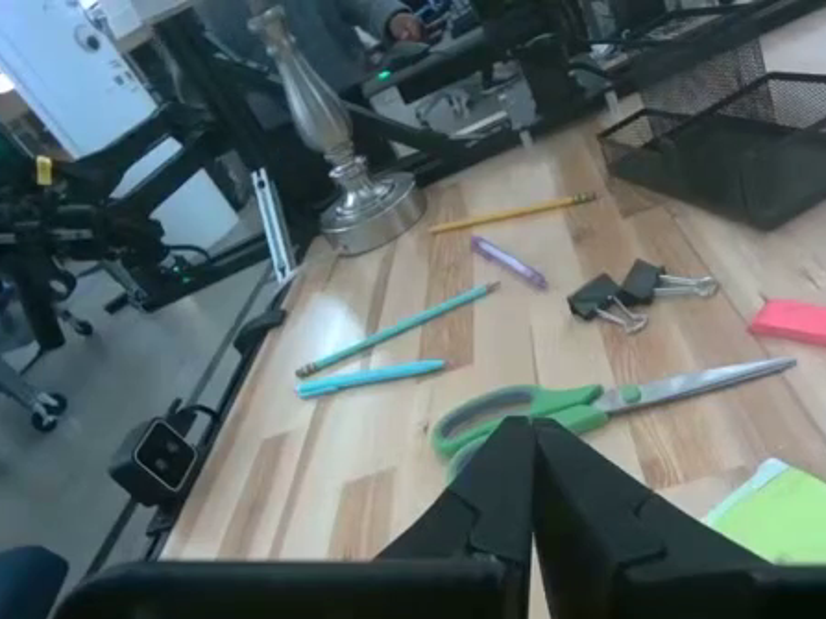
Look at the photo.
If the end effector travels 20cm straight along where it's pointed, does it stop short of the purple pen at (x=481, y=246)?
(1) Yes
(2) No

1

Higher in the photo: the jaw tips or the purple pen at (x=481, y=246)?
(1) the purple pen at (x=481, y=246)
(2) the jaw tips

1

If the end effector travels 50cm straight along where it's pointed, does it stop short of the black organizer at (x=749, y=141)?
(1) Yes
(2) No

2

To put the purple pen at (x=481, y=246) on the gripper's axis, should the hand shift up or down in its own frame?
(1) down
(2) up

1

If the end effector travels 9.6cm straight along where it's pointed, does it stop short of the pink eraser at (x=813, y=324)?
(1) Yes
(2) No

1

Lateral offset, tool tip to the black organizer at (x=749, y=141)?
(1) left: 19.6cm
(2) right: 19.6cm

2

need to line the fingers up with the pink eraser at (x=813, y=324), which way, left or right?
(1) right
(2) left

1

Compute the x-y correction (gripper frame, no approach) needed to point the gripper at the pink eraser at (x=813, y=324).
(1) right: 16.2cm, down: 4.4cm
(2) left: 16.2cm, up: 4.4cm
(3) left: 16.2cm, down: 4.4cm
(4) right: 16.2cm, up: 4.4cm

1

